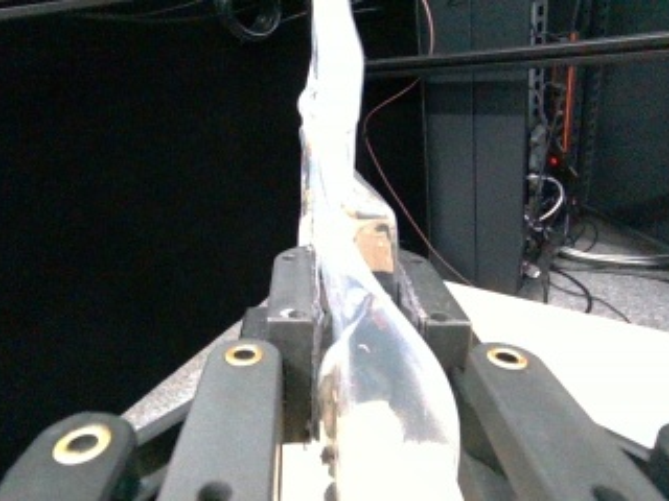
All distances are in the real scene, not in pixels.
What's the length of the vector from the point at [189, 186] to the point at [36, 307]?
About 36.1 cm
The point at [529, 218] to the point at [78, 337], how far?
About 125.2 cm
How far is the point at [272, 67] from where the picture was taken?
About 104.4 cm
So how far away from us is the point at [626, 188] in this picture?
About 151.1 cm
Distance between the point at [272, 67] and the point at [626, 188] please
About 119.0 cm
